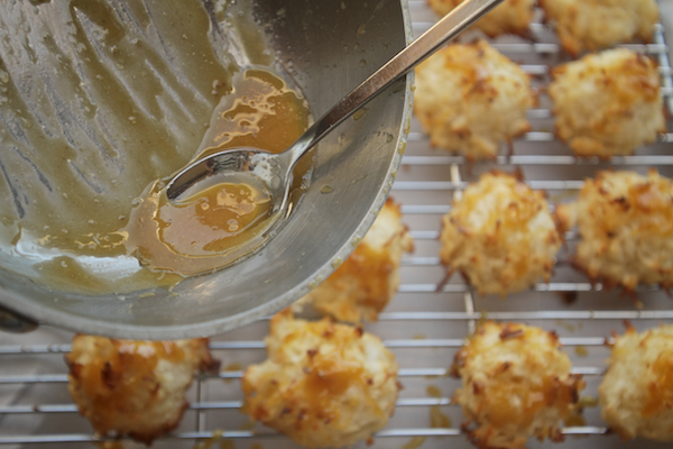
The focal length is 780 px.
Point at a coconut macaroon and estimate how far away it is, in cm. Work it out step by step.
Pixel: (134, 383)
Endpoints: (68, 390), (217, 368)
Size in pixels = sqrt((217 - 68)**2 + (390 - 368)**2) = 151 px
Real size ~ 4.8 cm
Depth = focal length * real size / size in pixels = 780 * 4.8 / 151 = 24.8 cm
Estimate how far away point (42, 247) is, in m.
0.198
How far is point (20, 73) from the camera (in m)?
0.204
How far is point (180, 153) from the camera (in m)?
0.215
